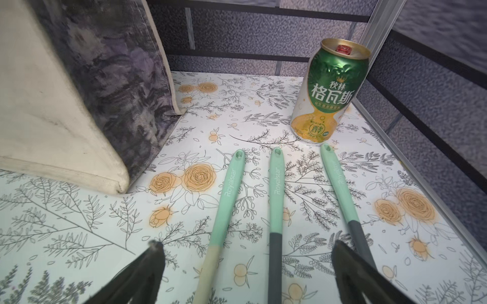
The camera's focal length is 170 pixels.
The physical width of the green can comes out to 60mm.
